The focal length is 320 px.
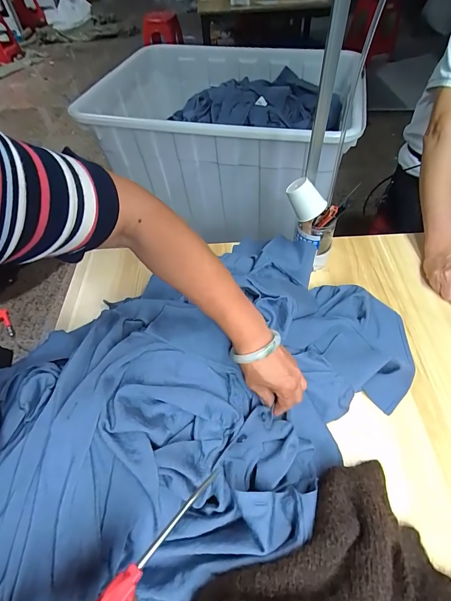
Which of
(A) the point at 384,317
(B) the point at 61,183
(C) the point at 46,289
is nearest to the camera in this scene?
(B) the point at 61,183

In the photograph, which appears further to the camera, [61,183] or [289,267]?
[289,267]

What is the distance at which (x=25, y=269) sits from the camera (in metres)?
1.643

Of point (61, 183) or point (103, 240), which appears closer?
point (61, 183)

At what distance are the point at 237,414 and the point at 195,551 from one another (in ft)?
0.508

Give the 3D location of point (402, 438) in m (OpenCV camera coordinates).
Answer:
(0.265, 0.205, 0.473)

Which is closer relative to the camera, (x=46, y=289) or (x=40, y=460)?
(x=40, y=460)

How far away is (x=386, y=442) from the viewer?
470mm

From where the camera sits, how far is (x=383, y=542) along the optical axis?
0.341 meters

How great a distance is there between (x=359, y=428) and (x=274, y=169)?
823 millimetres

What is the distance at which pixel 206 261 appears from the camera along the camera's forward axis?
36.3 cm

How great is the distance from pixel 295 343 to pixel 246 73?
1314 mm

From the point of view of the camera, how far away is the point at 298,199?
0.574 m

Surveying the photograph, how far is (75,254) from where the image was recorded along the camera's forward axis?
317mm

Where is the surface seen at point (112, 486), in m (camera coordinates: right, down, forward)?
(-0.121, 0.199, 0.356)

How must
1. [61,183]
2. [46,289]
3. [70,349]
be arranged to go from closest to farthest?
1. [61,183]
2. [70,349]
3. [46,289]

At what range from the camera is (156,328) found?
1.503 feet

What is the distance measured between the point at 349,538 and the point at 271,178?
0.973 m

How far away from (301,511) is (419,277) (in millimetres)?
507

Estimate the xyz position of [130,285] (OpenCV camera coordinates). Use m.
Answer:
(-0.230, -0.039, 0.787)

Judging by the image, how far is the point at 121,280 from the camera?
2.562 ft

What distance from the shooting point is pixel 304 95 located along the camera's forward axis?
1.276 metres

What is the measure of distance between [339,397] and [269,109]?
3.287 ft
